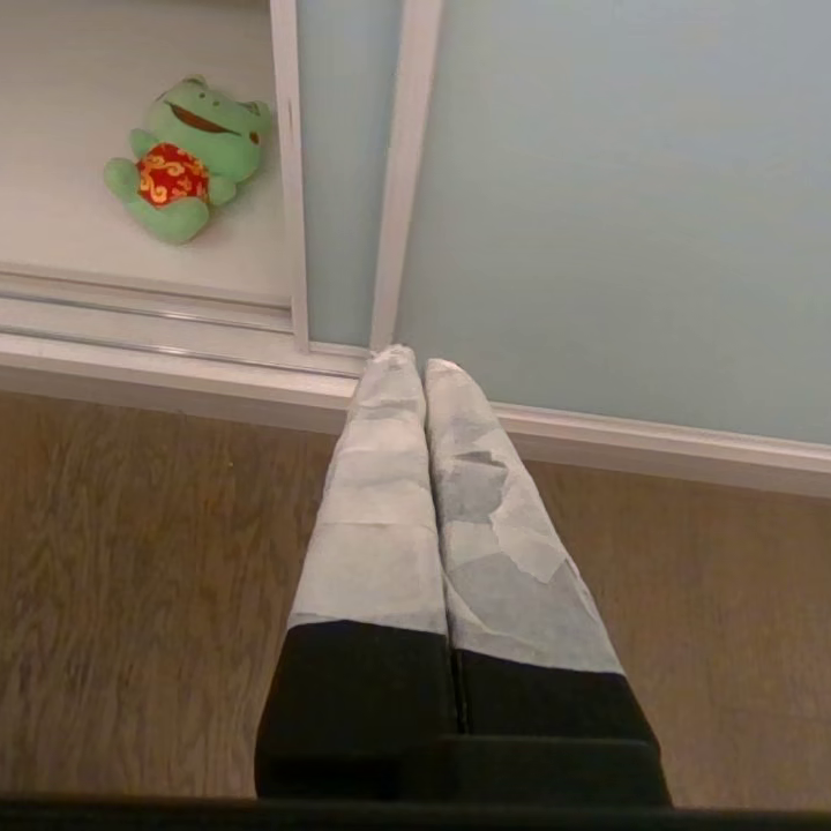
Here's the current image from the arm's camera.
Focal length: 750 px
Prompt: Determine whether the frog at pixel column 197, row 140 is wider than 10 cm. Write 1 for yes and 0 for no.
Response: 1

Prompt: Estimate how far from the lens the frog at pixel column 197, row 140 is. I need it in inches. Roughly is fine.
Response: I'd say 29 in.

